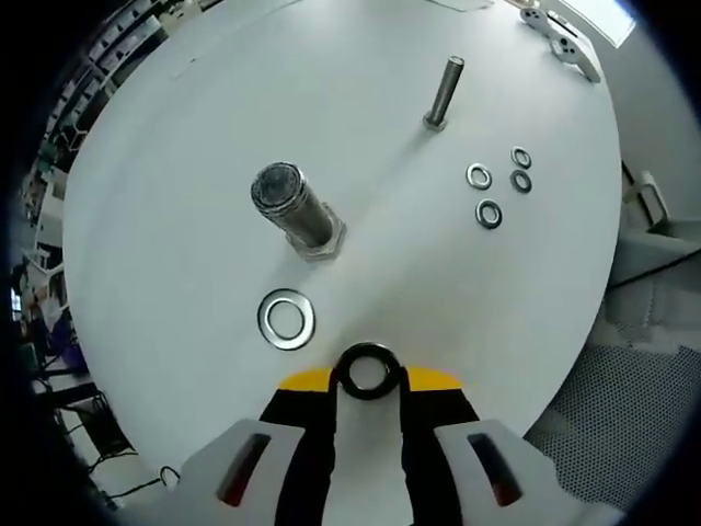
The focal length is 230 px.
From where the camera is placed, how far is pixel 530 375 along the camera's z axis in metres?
0.12

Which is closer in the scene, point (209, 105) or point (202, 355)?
point (202, 355)

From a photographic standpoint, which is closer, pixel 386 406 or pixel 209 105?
pixel 386 406

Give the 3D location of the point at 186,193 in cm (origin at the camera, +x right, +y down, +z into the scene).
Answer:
(-14.5, -6.0, 14.0)

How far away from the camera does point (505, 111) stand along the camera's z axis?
14.3 cm

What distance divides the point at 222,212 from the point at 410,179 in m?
0.13

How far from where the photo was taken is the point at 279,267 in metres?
0.13

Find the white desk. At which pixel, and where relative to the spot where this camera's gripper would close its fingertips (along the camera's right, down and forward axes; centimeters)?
(196, 164), offset (-13.9, -13.6, 1.8)

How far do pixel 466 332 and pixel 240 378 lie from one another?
148 millimetres

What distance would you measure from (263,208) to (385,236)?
0.258ft

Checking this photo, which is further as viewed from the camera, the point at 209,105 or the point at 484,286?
the point at 209,105

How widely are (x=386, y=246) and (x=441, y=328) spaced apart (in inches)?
2.29

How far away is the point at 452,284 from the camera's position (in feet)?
0.42

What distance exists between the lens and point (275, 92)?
0.15 meters

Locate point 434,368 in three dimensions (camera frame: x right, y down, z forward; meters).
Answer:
(0.041, 0.061, 0.125)

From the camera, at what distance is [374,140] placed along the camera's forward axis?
140 mm

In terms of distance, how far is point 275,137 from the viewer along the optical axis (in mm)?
142

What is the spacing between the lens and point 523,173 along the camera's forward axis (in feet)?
0.44
